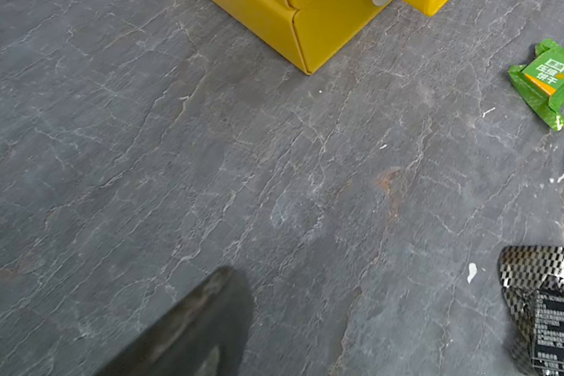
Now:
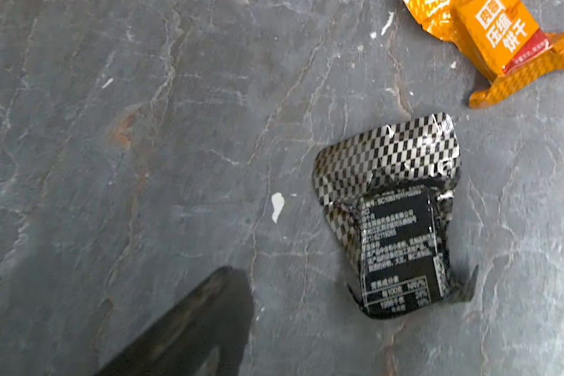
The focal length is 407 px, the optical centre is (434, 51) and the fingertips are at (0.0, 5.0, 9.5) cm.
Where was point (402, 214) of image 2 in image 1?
out of view
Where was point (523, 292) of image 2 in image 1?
out of view
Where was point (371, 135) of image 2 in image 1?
[550, 250]
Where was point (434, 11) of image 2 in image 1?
out of view
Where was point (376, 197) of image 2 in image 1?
[547, 294]
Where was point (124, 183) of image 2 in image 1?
[382, 215]
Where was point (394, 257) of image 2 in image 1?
[556, 341]
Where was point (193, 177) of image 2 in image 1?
[422, 229]
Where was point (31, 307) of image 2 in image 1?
[316, 271]
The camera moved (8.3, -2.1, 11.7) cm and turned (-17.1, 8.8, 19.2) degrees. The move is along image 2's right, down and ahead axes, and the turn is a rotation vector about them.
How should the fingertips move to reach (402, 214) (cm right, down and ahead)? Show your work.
Same point in image 1: out of view, so can't triangulate
Estimated depth ≈ 17.0 cm
Right of the camera ≈ -1.4 cm
Down from the camera ≈ 6.4 cm
From the fingertips = (right, down, depth) − fingertips = (-1.4, 6.4, 17.0) − (0.0, 5.0, 9.5) = (-1.4, 1.4, 7.5) cm
Between the fingers? no
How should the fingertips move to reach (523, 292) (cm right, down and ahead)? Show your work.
Same point in image 1: out of view, so can't triangulate
Estimated depth ≈ 17.8 cm
Right of the camera ≈ 3.9 cm
Down from the camera ≈ 9.9 cm
From the fingertips = (right, down, depth) − fingertips = (3.9, 9.9, 17.8) − (0.0, 5.0, 9.5) = (3.9, 4.9, 8.3) cm
Between the fingers? no
